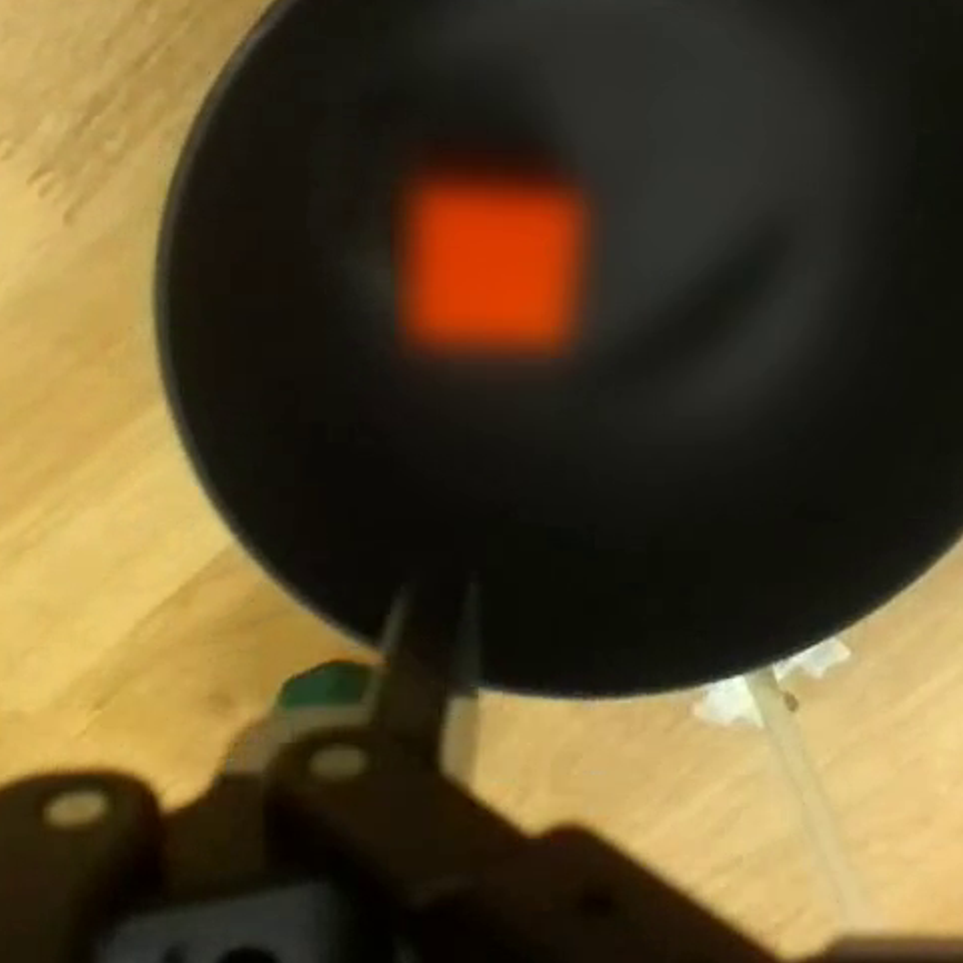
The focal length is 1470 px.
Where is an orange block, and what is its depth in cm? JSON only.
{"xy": [489, 225], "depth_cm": 30.2}
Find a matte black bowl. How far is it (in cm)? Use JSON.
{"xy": [657, 15], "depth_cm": 30.1}
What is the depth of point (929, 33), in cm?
27.8
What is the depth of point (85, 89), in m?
0.295
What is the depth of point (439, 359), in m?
0.332
